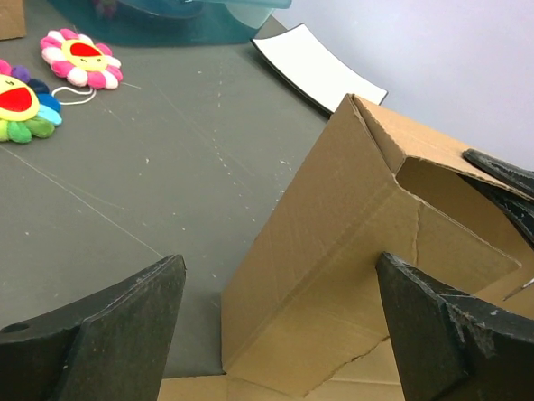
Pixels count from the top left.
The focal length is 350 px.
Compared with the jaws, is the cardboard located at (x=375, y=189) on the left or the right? Right.
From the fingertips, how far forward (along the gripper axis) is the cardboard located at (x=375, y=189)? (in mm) Approx. 12 mm.
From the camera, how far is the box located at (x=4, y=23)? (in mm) Approx. 313 mm.
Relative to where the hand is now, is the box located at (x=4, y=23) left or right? Left.
